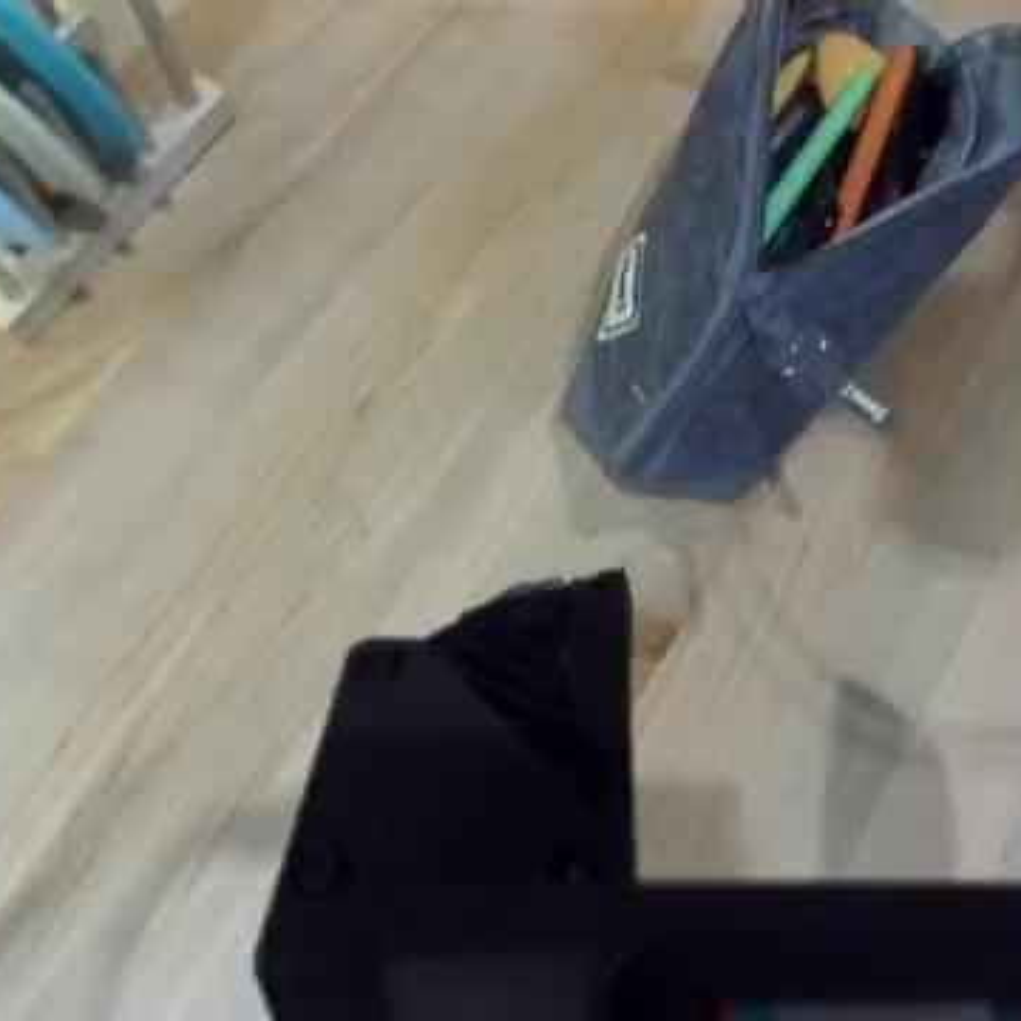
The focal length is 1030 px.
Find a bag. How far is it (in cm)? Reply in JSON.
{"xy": [735, 338], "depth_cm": 32.5}
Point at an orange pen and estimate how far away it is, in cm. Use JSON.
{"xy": [891, 89], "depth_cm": 40.7}
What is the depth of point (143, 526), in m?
0.369
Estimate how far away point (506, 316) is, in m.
0.411
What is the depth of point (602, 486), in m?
0.392
